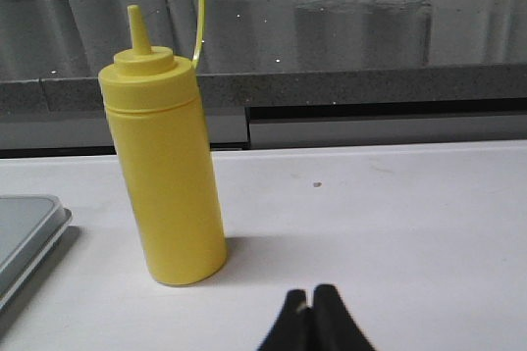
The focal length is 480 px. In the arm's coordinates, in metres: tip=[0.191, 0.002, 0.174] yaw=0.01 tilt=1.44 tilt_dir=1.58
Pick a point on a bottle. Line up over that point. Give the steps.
Bottle: at (151, 95)
Going straight down, the gripper lands: below the image
Error right in the image ≈ -0.102 m
Error up in the image ≈ 0.205 m
Image right, in the arm's axes = (cos(yaw), sin(yaw)) = (cos(0.01), sin(0.01)) = (1.000, 0.010)
Image up, in the arm's axes = (-sin(yaw), cos(yaw)) = (-0.010, 1.000)
Move = error right × image right + error up × image up = -0.102 × (1.000, 0.010) + 0.205 × (-0.010, 1.000) = (-0.104, 0.204) m
Goal = tip + move = (0.191, 0.002) + (-0.104, 0.204) = (0.087, 0.206) m
Distance to move = √((-0.104)² + 0.204²) = 0.229 m
Lined up to begin with (within 0.02 m)? 0.229 ≥ 0.02, so no
